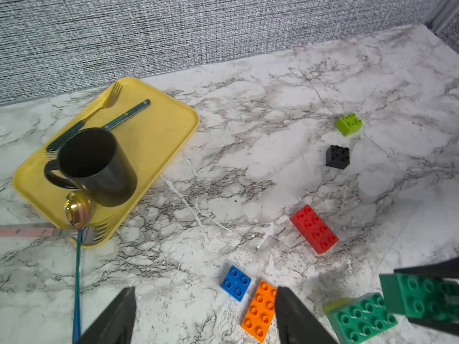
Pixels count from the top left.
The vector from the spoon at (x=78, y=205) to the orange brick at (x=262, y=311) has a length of 29 centimetres.
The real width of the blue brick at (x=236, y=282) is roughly 3 centimetres.
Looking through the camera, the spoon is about 32 centimetres away.
